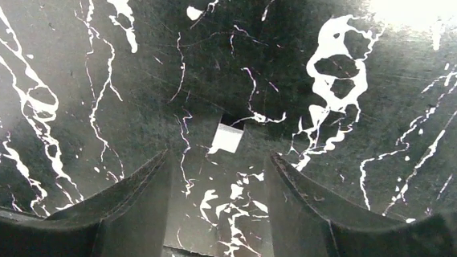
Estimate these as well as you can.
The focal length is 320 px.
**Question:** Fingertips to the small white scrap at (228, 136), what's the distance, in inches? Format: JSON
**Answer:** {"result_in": 0.5}

